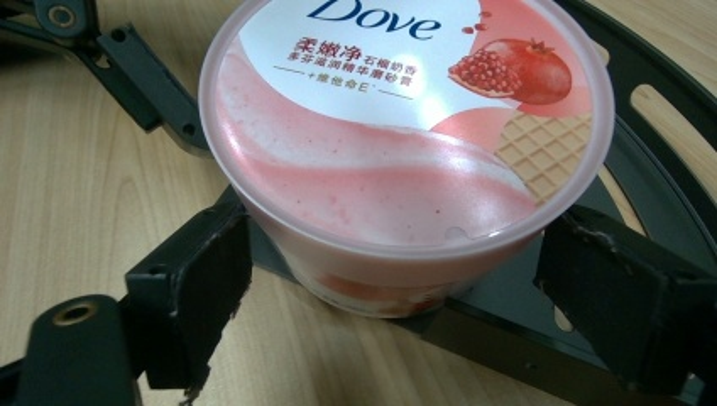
<question>Figure out whether the spot at pixel (494,95) or the spot at pixel (63,271) is nearer the camera.</question>
<answer>spot at pixel (494,95)</answer>
<question>Next: depth of the spot at pixel (193,137) minus depth of the spot at pixel (401,112). In centimetres, please. Round it. Just the number.</question>
<answer>3</answer>
<question>Camera distance of the spot at pixel (147,327), in centimetres? Round it. Just the number.</question>
<answer>6</answer>
<question>So how far away from us is the spot at pixel (486,207) in this picture, in centimetres? Round it. Just the number.</question>
<answer>6</answer>
<question>From the spot at pixel (63,271), how far is the spot at pixel (147,327), in centimetres? Round it. Just the number.</question>
<answer>12</answer>
<question>How long would a straight line from the spot at pixel (486,207) to the spot at pixel (193,137) be, in centimetres? Round it. Just the number.</question>
<answer>8</answer>
<question>Estimate depth: the spot at pixel (533,166). In centimetres, please. Round it. Just the number.</question>
<answer>7</answer>
